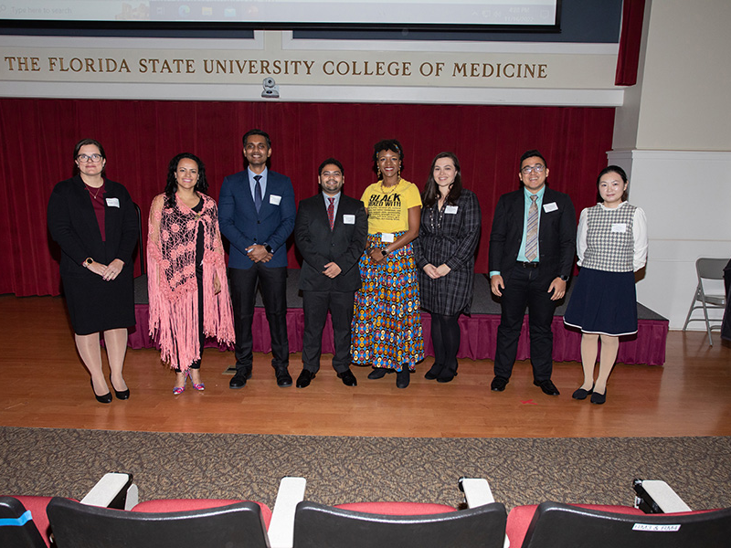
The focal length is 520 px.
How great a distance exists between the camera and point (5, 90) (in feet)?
16.9

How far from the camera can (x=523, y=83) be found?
5.15 m

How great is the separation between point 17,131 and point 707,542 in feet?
21.4

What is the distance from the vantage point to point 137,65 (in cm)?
507

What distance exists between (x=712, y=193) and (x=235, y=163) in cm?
469

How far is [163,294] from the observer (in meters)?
3.20

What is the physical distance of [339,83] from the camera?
5.15m

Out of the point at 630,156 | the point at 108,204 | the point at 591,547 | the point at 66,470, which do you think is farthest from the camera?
the point at 630,156

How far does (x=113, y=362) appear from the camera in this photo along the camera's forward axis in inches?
129

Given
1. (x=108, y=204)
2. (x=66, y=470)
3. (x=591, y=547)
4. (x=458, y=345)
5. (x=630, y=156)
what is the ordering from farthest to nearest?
1. (x=630, y=156)
2. (x=458, y=345)
3. (x=108, y=204)
4. (x=66, y=470)
5. (x=591, y=547)

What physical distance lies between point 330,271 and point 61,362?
231cm

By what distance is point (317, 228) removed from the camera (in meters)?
3.36

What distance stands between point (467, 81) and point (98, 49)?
3.66 m

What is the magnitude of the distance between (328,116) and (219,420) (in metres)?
3.46

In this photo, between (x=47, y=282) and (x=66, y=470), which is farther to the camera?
(x=47, y=282)

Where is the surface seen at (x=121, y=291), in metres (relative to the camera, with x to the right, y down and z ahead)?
(-1.51, 0.11, 3.14)

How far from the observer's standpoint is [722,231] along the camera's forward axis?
5.04m

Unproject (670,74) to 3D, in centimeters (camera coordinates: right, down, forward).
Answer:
(275, -181, 477)

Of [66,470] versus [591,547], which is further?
[66,470]

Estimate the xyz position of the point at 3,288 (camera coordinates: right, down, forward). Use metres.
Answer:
(-4.18, 0.16, 5.82)

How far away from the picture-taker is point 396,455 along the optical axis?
8.96ft

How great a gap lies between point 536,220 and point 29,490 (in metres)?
3.14
